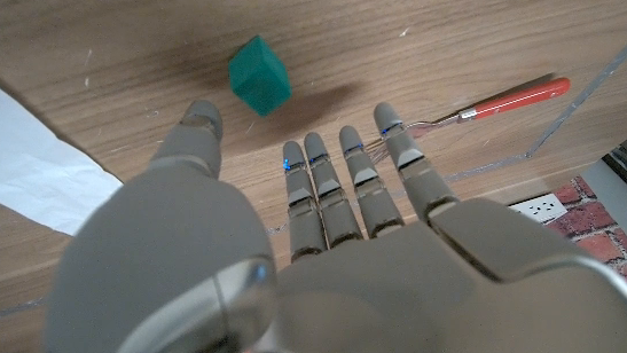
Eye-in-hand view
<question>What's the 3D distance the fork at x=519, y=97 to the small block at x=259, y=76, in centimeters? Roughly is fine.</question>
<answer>25 cm.</answer>
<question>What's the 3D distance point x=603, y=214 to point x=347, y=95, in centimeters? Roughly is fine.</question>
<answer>77 cm.</answer>
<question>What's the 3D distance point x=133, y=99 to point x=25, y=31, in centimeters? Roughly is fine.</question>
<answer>5 cm.</answer>
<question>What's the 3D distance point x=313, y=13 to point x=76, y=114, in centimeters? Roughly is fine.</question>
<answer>15 cm.</answer>
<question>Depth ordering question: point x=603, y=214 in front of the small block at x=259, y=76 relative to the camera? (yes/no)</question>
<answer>No.</answer>
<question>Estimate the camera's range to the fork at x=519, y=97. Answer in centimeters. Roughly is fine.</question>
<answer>24 cm.</answer>
